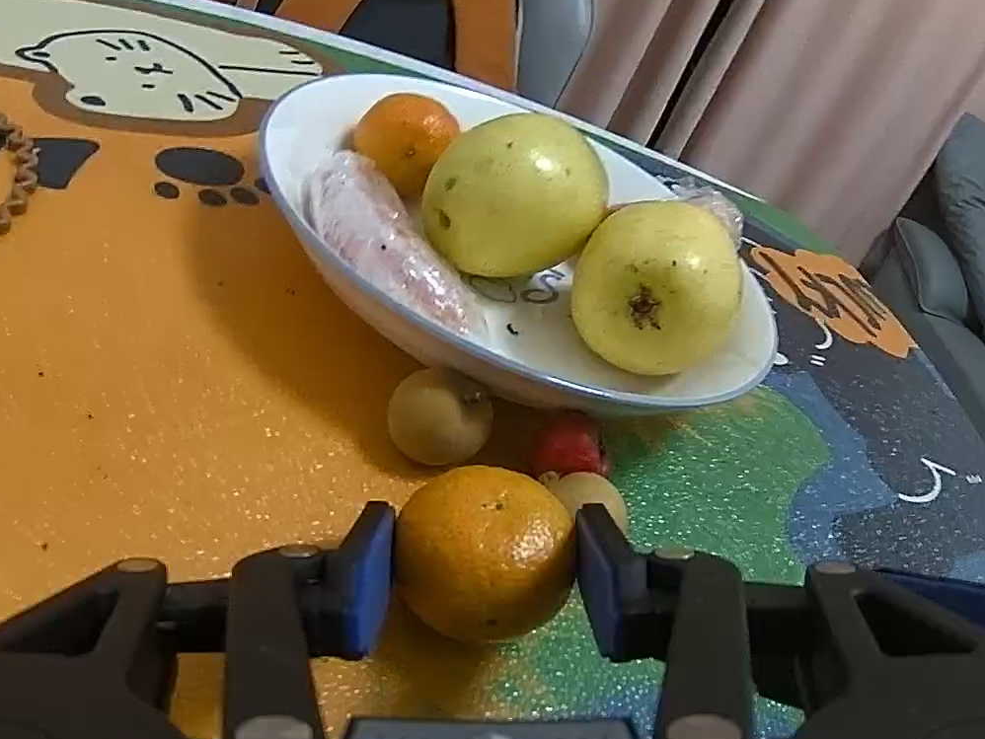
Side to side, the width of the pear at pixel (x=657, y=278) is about 56 mm.
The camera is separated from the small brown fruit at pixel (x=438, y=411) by 188 mm.
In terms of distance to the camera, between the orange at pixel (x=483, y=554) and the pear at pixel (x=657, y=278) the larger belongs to the pear.
